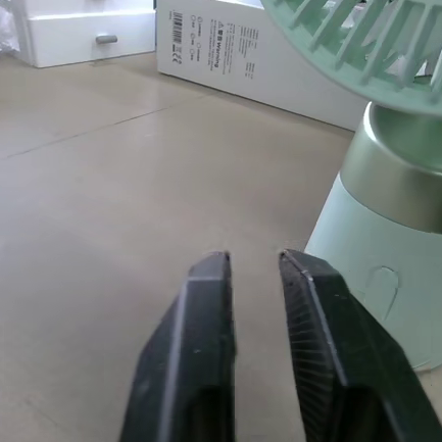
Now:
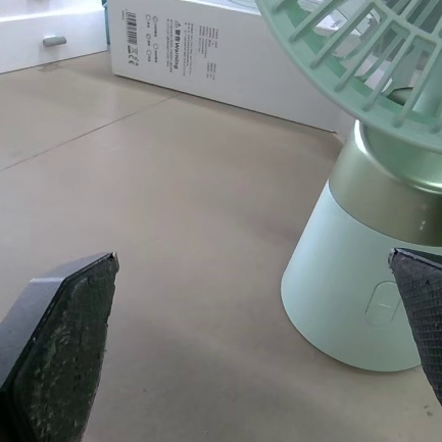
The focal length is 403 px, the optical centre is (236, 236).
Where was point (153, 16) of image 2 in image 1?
[198, 17]
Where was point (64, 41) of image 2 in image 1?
[115, 39]
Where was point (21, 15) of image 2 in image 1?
[79, 14]
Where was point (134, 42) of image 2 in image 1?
[178, 41]
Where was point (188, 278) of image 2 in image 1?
[204, 252]
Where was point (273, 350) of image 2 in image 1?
[277, 323]
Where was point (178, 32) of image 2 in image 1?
[220, 32]
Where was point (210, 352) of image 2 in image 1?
hidden
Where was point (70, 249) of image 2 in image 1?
[98, 217]
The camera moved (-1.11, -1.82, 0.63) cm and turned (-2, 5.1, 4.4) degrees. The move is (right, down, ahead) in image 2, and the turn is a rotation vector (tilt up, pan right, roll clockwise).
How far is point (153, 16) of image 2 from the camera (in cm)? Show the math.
Match in image 1: (198, 17)
Lens distortion: small
Corrected for the turn = (198, 17) rotated by (2, -5.1, -4.4) degrees = (142, 0)
Disparity in y = 0 - 16 = -16 px
Pixels from centre = 0 - 236 = -236 px
Depth = (focal length * move down - pixels from centre * move ahead) / disparity = (403 * (-1.82) - (-236) * 0.63) / (-16) = (-733.46 - (-148.68)) / (-16) = -584.78 / (-16) = 36.5 cm
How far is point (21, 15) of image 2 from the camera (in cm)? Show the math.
Match in image 1: (79, 14)
Lens distortion: small
Corrected for the turn = (79, 14) rotated by (2, -5.1, -4.4) degrees = (14, 0)
Disparity in y = 0 - 15 = -15 px
Pixels from centre = 0 - 236 = -236 px
Depth = (focal length * move down - pixels from centre * move ahead) / disparity = (403 * (-1.82) - (-236) * 0.63) / (-15) = (-733.46 - (-148.68)) / (-15) = -584.78 / (-15) = 39.0 cm
